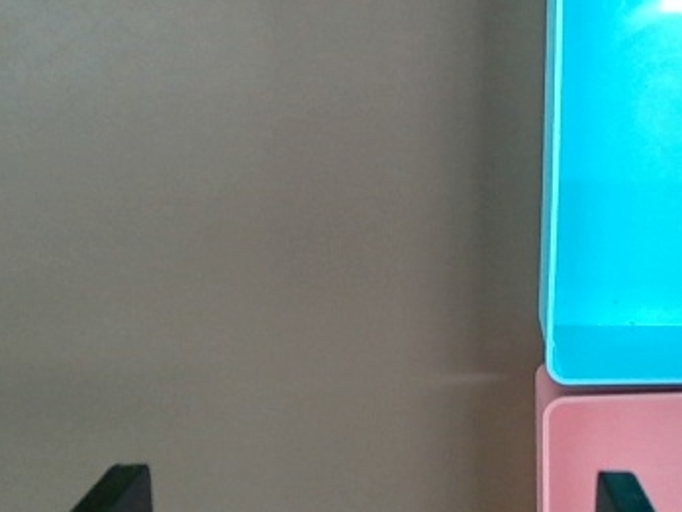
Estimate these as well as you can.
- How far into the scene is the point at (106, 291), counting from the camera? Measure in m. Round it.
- That's 0.61 meters.
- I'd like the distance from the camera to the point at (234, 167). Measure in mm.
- Depth: 578 millimeters.
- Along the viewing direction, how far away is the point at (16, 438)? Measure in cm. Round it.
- 64 centimeters or so.
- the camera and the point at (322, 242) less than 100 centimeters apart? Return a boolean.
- True
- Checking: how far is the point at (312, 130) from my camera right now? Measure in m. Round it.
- The point at (312, 130) sits about 0.57 meters away.
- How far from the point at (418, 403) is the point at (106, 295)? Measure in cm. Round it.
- They're about 25 centimeters apart.
